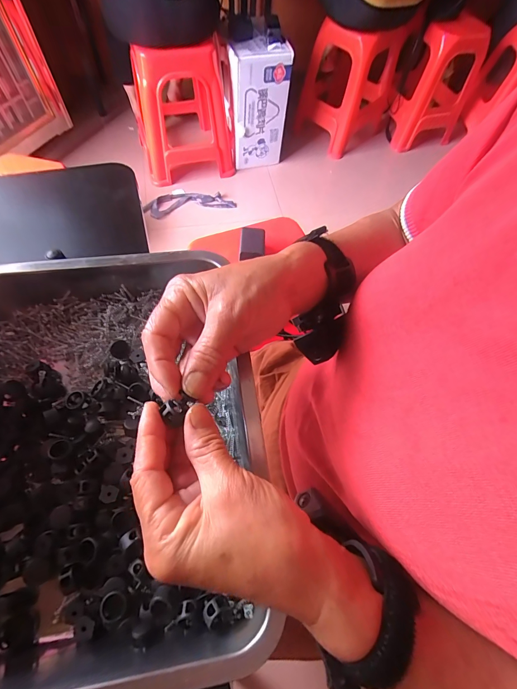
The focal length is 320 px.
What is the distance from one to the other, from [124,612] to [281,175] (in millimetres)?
1785

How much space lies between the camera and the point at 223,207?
1.50 metres

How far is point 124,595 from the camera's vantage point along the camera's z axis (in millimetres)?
211

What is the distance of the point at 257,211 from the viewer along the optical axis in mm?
1499

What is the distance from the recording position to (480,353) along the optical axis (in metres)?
0.16

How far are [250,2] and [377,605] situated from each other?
238.1 cm

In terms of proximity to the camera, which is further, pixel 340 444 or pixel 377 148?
pixel 377 148

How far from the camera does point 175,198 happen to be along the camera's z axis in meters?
1.49

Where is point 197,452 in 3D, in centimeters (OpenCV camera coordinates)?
(-3.5, 6.1, 18.0)

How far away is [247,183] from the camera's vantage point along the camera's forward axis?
1594 mm

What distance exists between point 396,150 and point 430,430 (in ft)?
6.88

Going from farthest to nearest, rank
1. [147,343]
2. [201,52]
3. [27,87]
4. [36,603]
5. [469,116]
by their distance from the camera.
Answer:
[469,116] → [27,87] → [201,52] → [36,603] → [147,343]

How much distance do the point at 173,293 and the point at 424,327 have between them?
0.525 feet

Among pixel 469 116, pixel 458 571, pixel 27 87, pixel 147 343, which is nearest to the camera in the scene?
pixel 458 571

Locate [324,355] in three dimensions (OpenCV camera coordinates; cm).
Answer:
(5.6, 0.9, 27.2)

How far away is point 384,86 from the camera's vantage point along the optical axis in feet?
5.48

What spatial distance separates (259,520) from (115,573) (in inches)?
5.61

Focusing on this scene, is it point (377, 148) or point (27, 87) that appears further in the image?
point (377, 148)

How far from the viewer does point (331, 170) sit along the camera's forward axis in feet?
5.55

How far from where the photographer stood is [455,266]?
0.605ft

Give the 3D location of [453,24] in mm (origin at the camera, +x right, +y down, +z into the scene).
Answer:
(866, -1422, 1414)

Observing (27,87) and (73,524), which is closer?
(73,524)

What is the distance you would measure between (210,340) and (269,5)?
2.00 metres
